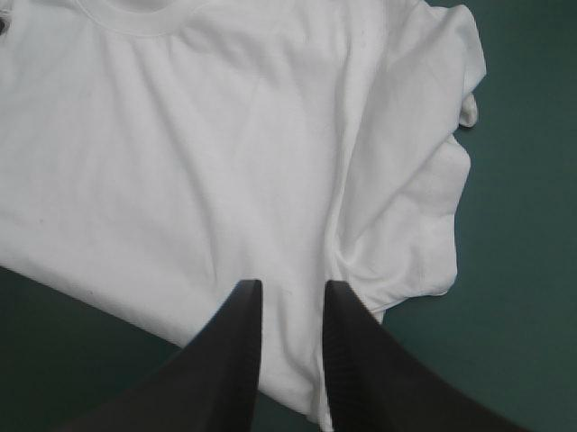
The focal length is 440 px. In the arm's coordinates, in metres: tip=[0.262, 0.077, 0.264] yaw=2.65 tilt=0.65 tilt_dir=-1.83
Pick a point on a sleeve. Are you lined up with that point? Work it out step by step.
Sleeve: pixel (407, 173)
Spot straight below the gripper: (334, 315)
Error right in the picture ≈ 0.053 m
Error up in the picture ≈ 0.096 m
Picture right, in the arm's axes = (cos(yaw), sin(yaw)) = (cos(2.65), sin(2.65)) = (-0.882, 0.472)
Picture up, in the arm's axes = (-sin(yaw), cos(yaw)) = (-0.472, -0.882)
Move = error right · picture right + error up · picture up = 0.053 · (-0.882, 0.472) + 0.096 · (-0.472, -0.882) = (-0.092, -0.060) m
Target = tip + move = (0.262, 0.077) + (-0.092, -0.060) = (0.170, 0.017) m
Length of the move = √((-0.092)² + (-0.060)²) = 0.110 m
Lined up (within 0.02 m)? 0.110 ≥ 0.02, so no
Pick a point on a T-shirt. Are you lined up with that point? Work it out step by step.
T-shirt: pixel (196, 146)
Spot straight below the gripper: (334, 315)
Error right in the picture ≈ -0.103 m
Error up in the picture ≈ 0.124 m
Picture right, in the arm's axes = (cos(yaw), sin(yaw)) = (cos(2.65), sin(2.65)) = (-0.882, 0.472)
Picture up, in the arm's axes = (-sin(yaw), cos(yaw)) = (-0.472, -0.882)
Move = error right · picture right + error up · picture up = -0.103 · (-0.882, 0.472) + 0.124 · (-0.472, -0.882) = (0.032, -0.158) m
Target = tip + move = (0.262, 0.077) + (0.032, -0.158) = (0.294, -0.081) m
Length of the move = √(0.032² + (-0.158)²) = 0.161 m
Lined up (within 0.02 m)? 0.161 ≥ 0.02, so no
